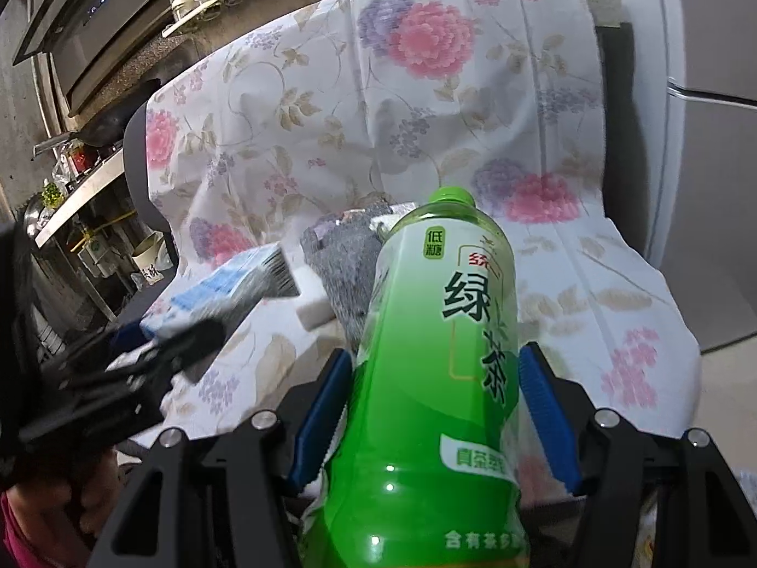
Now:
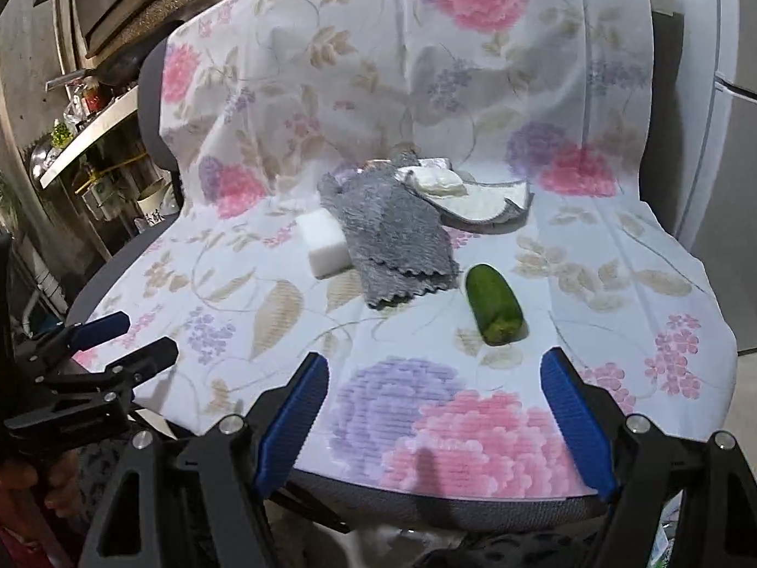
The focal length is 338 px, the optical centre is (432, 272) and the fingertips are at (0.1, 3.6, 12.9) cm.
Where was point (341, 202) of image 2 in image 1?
[320, 260]
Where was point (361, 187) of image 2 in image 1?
[338, 242]
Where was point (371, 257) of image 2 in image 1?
[350, 309]
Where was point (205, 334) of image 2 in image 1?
[214, 387]
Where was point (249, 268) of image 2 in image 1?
[246, 324]
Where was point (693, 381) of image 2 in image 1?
[650, 392]
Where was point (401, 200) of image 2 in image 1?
[373, 252]
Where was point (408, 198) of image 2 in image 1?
[380, 250]
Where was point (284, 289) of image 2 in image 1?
[279, 342]
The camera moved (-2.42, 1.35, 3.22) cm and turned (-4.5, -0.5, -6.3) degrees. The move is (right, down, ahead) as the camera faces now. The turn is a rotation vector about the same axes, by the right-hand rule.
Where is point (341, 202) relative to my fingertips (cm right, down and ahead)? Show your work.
Same point in image 1: (320, 260)
Lens distortion: too large to triangulate
Estimated depth ≈ 30.6 cm
Right of the camera ≈ -8.6 cm
Down from the camera ≈ -6.5 cm
Offset = (right, down, depth) − fingertips = (-8.6, -6.5, 30.6) − (0.1, 3.6, 12.9) = (-8.7, -10.1, 17.7) cm
If I closed now, would that point be between the fingertips? no
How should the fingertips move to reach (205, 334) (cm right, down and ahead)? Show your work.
Same point in image 1: (214, 387)
Lens distortion: too large to triangulate
Estimated depth ≈ 24.5 cm
Right of the camera ≈ -20.0 cm
Down from the camera ≈ 5.5 cm
Offset = (right, down, depth) − fingertips = (-20.0, 5.5, 24.5) − (0.1, 3.6, 12.9) = (-20.1, 1.9, 11.6) cm
If I closed now, would that point be between the fingertips? no
